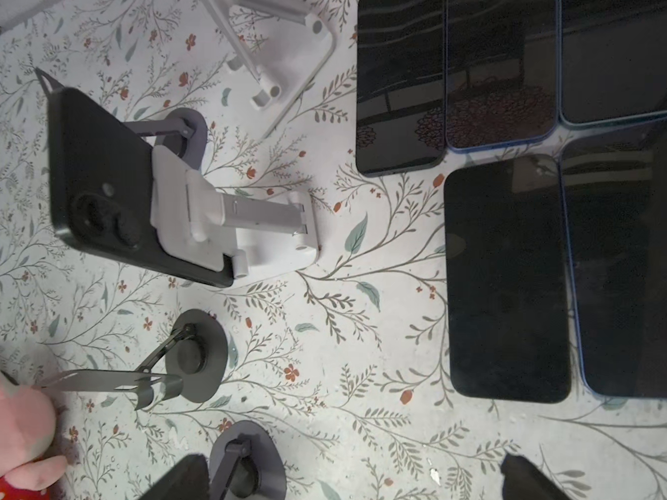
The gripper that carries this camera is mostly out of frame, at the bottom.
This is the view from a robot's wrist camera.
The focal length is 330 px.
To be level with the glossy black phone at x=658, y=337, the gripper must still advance 9.0 cm.
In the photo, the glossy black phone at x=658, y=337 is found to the right of the gripper.
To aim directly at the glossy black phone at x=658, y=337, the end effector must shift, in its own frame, down.
